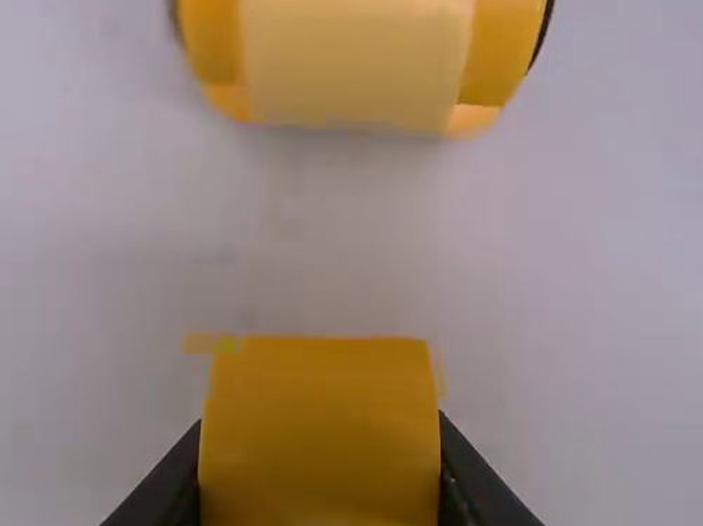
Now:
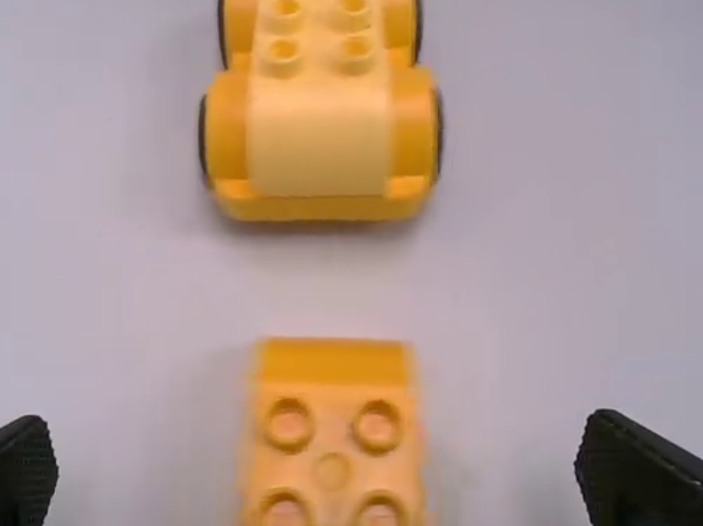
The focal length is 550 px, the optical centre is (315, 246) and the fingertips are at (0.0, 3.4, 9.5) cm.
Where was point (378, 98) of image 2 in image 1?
[459, 14]
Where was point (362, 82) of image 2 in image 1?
out of view
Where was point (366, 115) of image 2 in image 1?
[437, 38]
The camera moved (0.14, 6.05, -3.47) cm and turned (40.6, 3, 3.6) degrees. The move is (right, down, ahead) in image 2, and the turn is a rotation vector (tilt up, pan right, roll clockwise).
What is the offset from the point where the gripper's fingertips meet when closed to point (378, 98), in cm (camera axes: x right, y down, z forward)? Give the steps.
Same point in image 1: (459, 14)
Lens distortion: small
With the camera's turn undone = (459, 14) rotated by (-40.6, -3, -3.6) degrees = (421, 415)
Shift in y = 415 - 98 = 317 px
Pixels from centre = 415 - 246 = 169 px
Depth = (focal length · move down - pixels from centre · move ahead) / shift = (550 · 6.05 - 169 · (-3.47)) / 317 = (3327.5 - (-586.43)) / 317 = 3913.93 / 317 = 12.3 cm
Right of the camera = (x - centre x) · depth / focal length = (378 - 315) · 12.3 / 550 = 1.4 cm
Down from the camera = (y - centre y) · depth / focal length = (98 - 246) · 12.3 / 550 = -3.3 cm
From the fingertips = (right, down, depth) - fingertips = (1.4, -3.3, 12.3) - (0.0, 3.4, 9.5) = (1.4, -6.7, 2.8) cm
If I closed now, would that point be between the fingertips? no
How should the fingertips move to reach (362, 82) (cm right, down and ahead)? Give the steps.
Same point in image 1: out of view, so can't triangulate
Depth by eye ≈ 12.3 cm
Right of the camera = (x - centre x) · depth / focal length = (362 - 315) · 12.3 / 550 = 1.1 cm
Down from the camera = (y - centre y) · depth / focal length = (82 - 246) · 12.3 / 550 = -3.7 cm
From the fingertips = (right, down, depth) - fingertips = (1.1, -3.7, 12.3) - (0.0, 3.4, 9.5) = (1.1, -7.1, 2.8) cm
If I closed now, would that point be between the fingertips? no
